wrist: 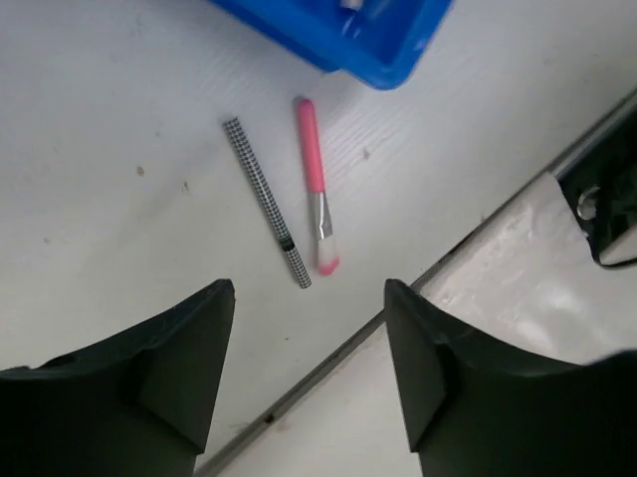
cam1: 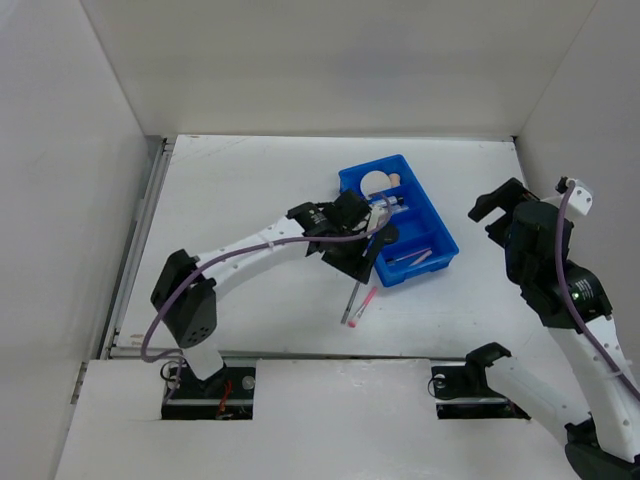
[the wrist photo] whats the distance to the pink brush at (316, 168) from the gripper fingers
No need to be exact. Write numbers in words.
one hundred twenty-one millimetres

